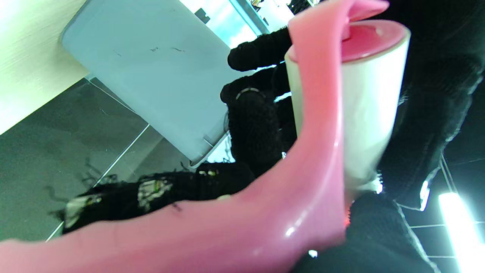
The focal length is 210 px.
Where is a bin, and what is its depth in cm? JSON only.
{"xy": [152, 76], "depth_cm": 28.5}
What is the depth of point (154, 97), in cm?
29.4
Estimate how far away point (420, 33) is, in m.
0.103
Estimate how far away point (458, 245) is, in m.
1.451
